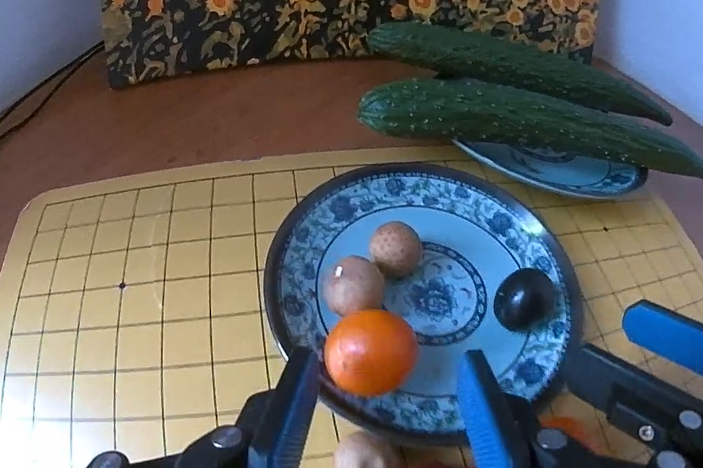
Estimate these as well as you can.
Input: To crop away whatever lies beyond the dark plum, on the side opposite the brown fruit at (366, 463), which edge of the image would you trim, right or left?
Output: right
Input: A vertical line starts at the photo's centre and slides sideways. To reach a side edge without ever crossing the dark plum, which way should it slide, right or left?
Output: left
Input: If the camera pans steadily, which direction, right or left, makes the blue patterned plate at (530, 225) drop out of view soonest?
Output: left
